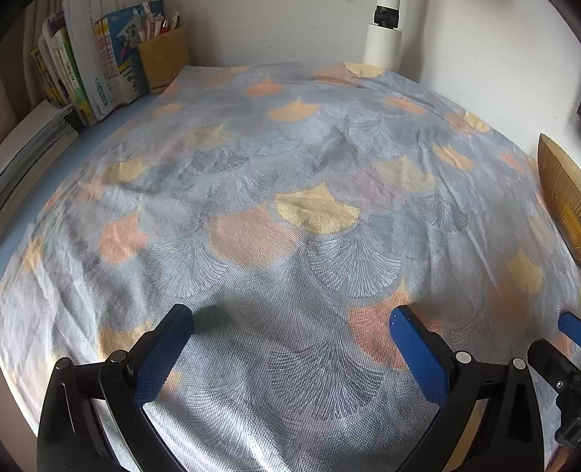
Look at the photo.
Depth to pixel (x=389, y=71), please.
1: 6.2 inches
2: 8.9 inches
2
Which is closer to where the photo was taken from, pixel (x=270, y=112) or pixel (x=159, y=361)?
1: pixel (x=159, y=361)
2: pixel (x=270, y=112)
1
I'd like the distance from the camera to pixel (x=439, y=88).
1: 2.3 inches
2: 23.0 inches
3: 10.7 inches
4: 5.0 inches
3
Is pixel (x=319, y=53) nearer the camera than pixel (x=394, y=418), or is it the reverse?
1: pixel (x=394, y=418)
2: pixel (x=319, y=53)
1
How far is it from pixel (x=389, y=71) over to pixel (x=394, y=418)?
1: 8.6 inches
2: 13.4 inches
2
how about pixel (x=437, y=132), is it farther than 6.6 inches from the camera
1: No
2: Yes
2
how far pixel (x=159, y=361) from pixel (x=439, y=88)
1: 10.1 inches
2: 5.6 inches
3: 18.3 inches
3
